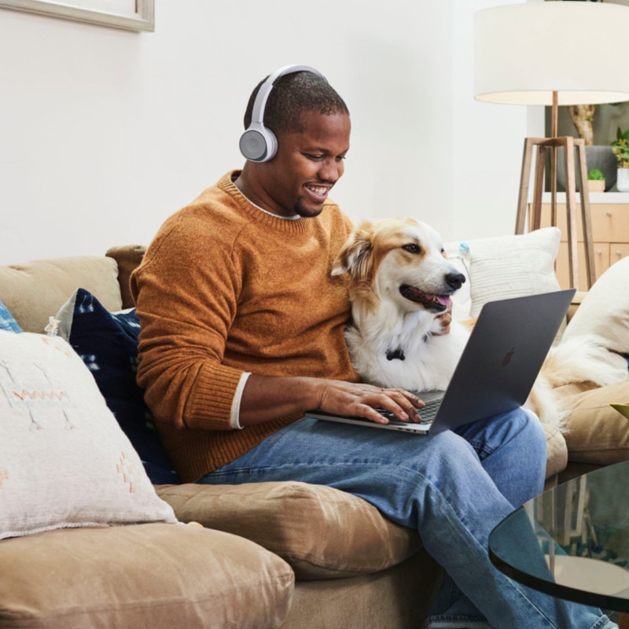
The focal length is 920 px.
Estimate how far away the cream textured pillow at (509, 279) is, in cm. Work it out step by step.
Endpoints: (446, 253), (561, 236)
Actual size: about 35.2 cm
Size in the image = sqrt((561 - 446)^2 + (253 - 236)^2) = 116 px
Depth = focal length * actual size / size in the image = 920 * 35.2 / 116 = 279.2 cm
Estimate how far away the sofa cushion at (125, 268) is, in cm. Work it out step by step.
Endpoints: (136, 245), (122, 308)
Actual size: about 14.9 cm
Size in the image = sqrt((136 - 122)^2 + (308 - 245)^2) = 65 px
Depth = focal length * actual size / size in the image = 920 * 14.9 / 65 = 210.9 cm
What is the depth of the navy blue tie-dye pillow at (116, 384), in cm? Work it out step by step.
Endpoints: (65, 304), (179, 481)
Actual size: about 37.7 cm
Size in the image = sqrt((179 - 65)^2 + (481 - 304)^2) = 211 px
Depth = focal length * actual size / size in the image = 920 * 37.7 / 211 = 164.4 cm
